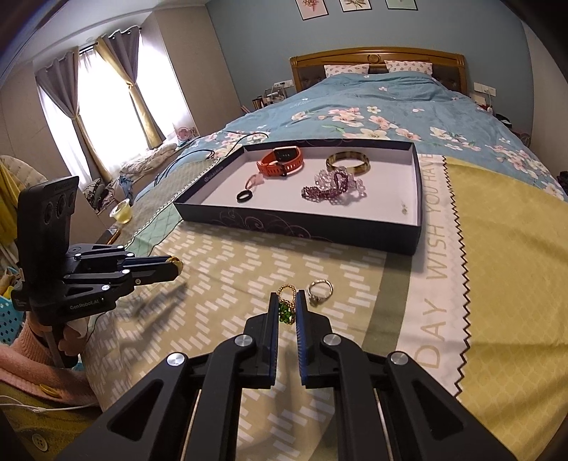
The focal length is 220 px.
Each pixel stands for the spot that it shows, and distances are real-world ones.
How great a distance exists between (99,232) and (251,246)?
208.8 cm

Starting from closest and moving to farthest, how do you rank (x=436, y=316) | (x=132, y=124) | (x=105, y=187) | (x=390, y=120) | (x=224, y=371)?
(x=224, y=371)
(x=436, y=316)
(x=390, y=120)
(x=105, y=187)
(x=132, y=124)

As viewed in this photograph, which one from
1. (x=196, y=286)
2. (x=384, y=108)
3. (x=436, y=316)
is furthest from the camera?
(x=384, y=108)

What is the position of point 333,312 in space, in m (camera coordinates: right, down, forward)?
(0.034, 0.047, 0.145)

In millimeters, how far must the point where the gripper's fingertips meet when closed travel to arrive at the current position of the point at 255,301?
47

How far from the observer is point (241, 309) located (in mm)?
166

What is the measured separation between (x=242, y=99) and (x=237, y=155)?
281.9cm

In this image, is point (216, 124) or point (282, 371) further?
point (216, 124)

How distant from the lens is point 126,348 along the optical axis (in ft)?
0.496

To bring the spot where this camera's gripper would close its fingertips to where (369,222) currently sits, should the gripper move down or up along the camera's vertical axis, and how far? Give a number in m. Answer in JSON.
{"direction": "up", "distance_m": 0.054}

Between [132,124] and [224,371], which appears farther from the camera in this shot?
[132,124]

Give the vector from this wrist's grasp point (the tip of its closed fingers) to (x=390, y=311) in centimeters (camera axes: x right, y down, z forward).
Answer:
(7.1, 0.9, 0.4)

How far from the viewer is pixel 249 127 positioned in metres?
1.055

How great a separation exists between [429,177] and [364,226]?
15.9cm

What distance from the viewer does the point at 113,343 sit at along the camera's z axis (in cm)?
16.0

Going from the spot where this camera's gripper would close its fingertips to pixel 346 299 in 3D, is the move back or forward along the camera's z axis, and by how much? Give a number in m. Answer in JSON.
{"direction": "forward", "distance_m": 0.021}

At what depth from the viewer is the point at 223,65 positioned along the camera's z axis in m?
2.047

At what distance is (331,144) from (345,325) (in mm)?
269

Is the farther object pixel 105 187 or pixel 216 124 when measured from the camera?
pixel 216 124

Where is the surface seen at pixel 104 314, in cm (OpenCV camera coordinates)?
(-22.7, 8.6, 19.4)

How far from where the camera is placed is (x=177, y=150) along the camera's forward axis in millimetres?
2014

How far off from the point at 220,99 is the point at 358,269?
292.7cm

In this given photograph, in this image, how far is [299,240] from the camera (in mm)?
205

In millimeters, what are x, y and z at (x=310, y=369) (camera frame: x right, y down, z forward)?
(9, 44, 69)

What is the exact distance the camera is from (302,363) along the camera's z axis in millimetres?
72

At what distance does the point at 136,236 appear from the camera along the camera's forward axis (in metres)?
0.303

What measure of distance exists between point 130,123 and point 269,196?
8.573ft
